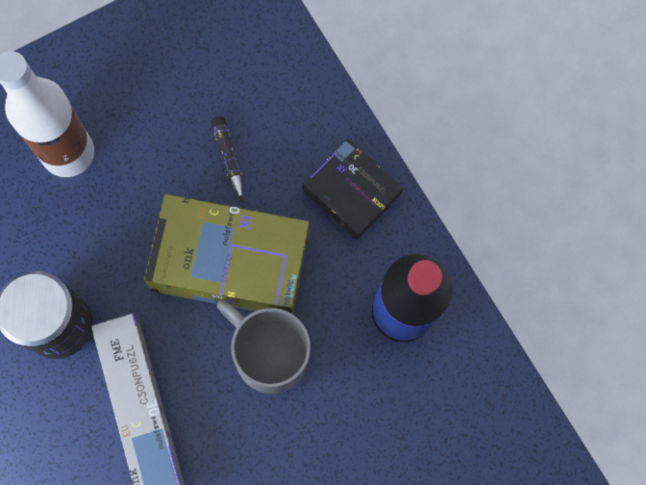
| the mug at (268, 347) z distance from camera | 104.1 cm |
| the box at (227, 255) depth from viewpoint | 100.3 cm |
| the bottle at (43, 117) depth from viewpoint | 93.5 cm |
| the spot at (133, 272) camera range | 106.0 cm |
